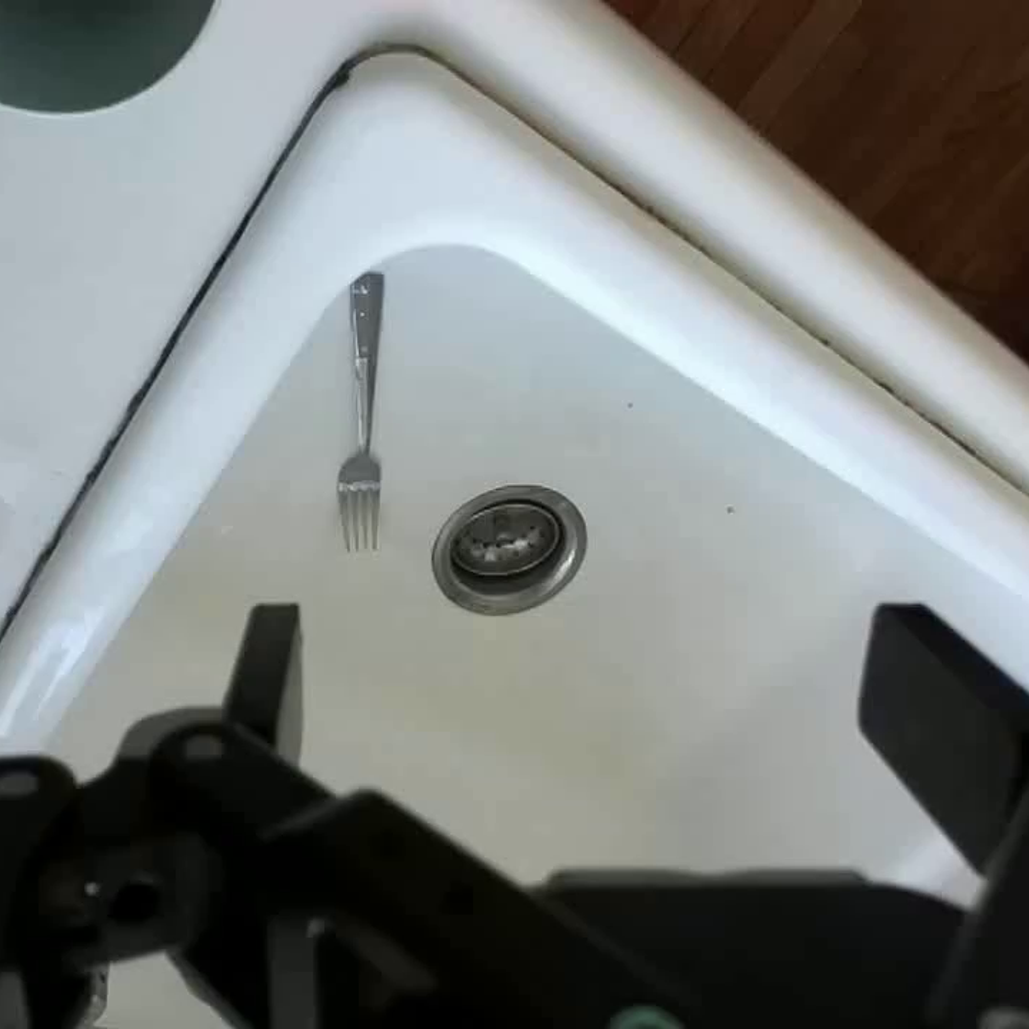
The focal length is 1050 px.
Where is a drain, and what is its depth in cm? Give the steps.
Location: (512, 538)
Endpoints: (433, 550), (583, 550)
Size in the image = 583 − 433 = 150 px
Real size ≈ 11.0 cm
Distance = focal length × real size ÷ size in the image = 1050 × 11.0 ÷ 150 = 77.0 cm
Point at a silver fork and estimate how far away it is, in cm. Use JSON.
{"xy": [359, 476], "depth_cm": 68.9}
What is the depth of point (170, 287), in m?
0.41
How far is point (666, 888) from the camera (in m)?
0.10
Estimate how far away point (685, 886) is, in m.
0.10
